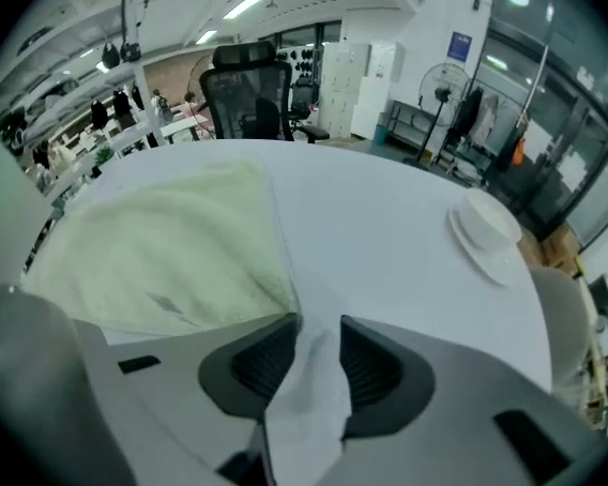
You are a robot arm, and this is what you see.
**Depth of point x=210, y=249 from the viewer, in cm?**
14.5 cm

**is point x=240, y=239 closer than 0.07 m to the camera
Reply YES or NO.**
NO

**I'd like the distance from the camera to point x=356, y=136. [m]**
2.510 m

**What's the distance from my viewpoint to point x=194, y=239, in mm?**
150 mm

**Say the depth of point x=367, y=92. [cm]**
185.0 cm

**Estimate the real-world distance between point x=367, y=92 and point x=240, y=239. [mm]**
3100 mm

